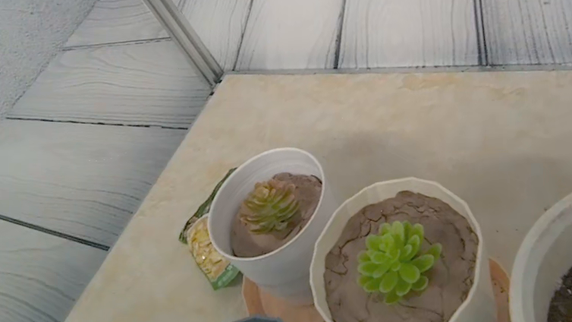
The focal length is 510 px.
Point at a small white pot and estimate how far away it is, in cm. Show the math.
Position in the image: (275, 269)
Endpoints: (254, 281), (287, 147)
Span in pixels = √((287 - 254)² + (281 - 147)²) = 138 px
Physical span ≈ 13.3 cm
Distance from the camera = focal length · physical span / span in pixels = 510 · 13.3 / 138 = 49.2 cm
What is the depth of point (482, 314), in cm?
35.9
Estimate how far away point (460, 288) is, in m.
0.36
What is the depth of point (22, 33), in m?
0.76
